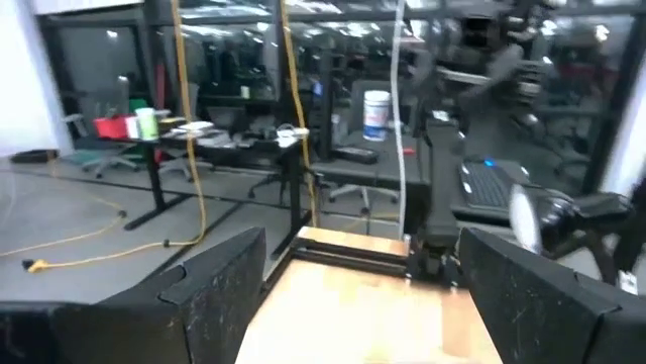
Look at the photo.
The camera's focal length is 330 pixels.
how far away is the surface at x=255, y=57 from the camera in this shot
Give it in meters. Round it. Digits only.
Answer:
3.56
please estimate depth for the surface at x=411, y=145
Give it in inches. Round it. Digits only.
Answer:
58
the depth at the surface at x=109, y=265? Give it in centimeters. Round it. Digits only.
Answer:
228
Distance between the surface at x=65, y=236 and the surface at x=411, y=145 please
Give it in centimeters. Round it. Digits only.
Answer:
280
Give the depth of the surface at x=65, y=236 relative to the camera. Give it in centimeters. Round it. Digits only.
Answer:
261
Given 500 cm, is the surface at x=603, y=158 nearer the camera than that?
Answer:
yep
